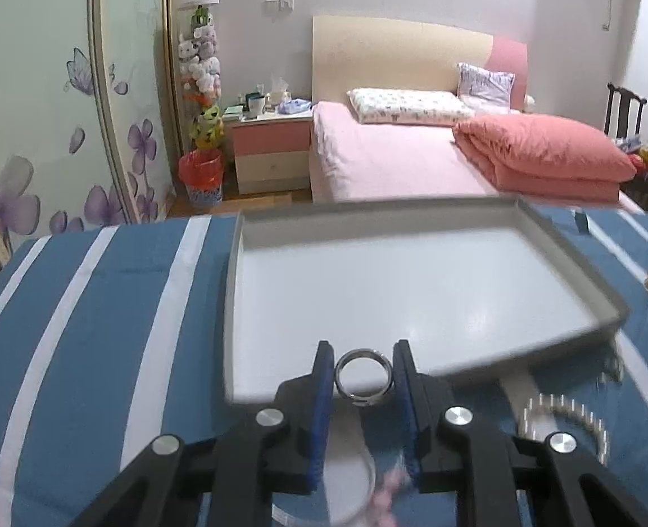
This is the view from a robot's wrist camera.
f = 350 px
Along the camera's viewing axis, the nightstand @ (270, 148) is 183.0 cm out.
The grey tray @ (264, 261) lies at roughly 32.3 cm from the camera.
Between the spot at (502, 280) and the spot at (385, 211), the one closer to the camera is the spot at (502, 280).
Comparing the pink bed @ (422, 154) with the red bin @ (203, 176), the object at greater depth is the red bin.
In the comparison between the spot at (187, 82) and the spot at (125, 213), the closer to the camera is the spot at (125, 213).
